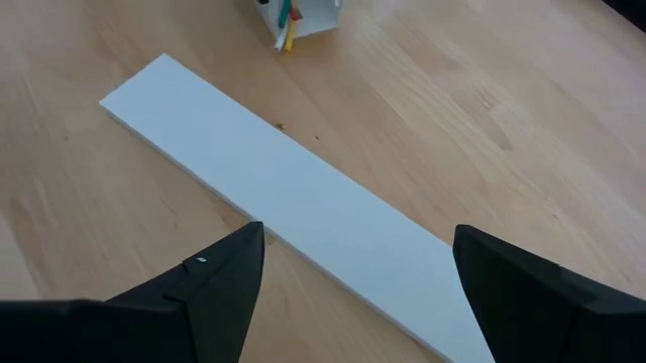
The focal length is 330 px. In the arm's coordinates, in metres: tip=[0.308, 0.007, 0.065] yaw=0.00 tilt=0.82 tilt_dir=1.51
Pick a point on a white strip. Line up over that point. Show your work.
White strip: at (382, 255)
Where the gripper would land: (337, 276)
Gap right in the image ≈ 0.024 m
Gap up in the image ≈ 0.012 m
Image right, in the arm's axes = (cos(yaw), sin(yaw)) = (cos(0.00), sin(0.00)) = (1.000, 0.000)
Image up, in the arm's axes = (-sin(yaw), cos(yaw)) = (0.000, 1.000)
Move = gap right * image right + gap up * image up = 0.024 * (1.000, 0.000) + 0.012 * (0.000, 1.000) = (0.024, 0.012) m
New position = tip + move = (0.308, 0.007) + (0.024, 0.012) = (0.332, 0.019) m
Length of the move = sqrt(0.024^2 + 0.012^2) = 0.027 m
Lined up before moving (within 0.02 m)? 0.027 >= 0.02, so no
